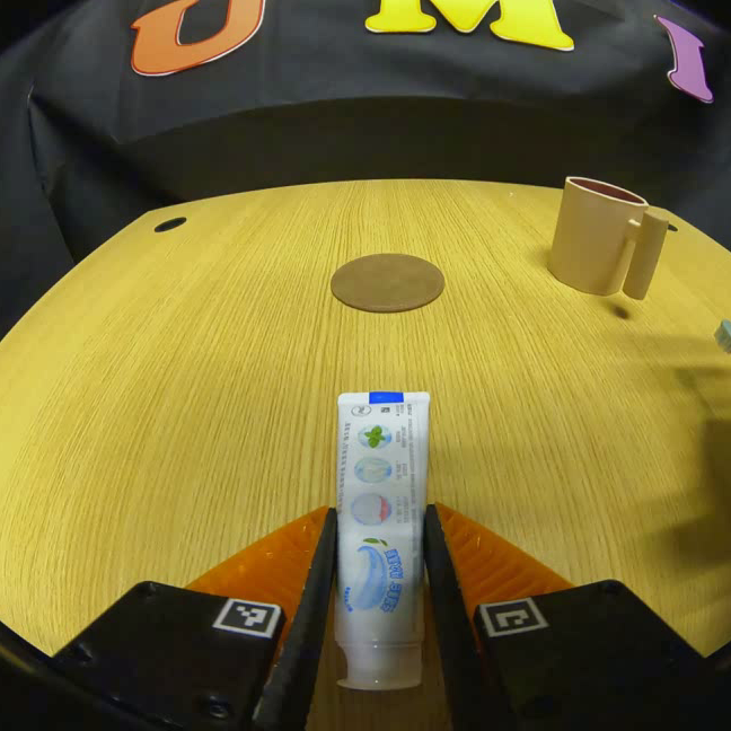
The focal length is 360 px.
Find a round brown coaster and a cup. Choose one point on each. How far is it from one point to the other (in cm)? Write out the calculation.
Round brown coaster: at (387, 282), depth ~ 25.3 cm
Cup: at (602, 249), depth ~ 21.8 cm
Gap across the image ~ 16.3 cm
Depth gap = 25.3 - 21.8 = 3.5 cm
Total distance = sqrt(gap across the image**2 + depth gap**2) = sqrt(16.3**2 + 3.5**2) = 16.7 cm
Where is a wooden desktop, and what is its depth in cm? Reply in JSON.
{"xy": [165, 406], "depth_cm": 17.4}
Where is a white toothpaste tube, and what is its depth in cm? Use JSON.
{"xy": [381, 519], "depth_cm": 12.1}
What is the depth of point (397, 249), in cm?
29.5
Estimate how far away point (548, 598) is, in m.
0.063
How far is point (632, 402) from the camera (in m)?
0.172
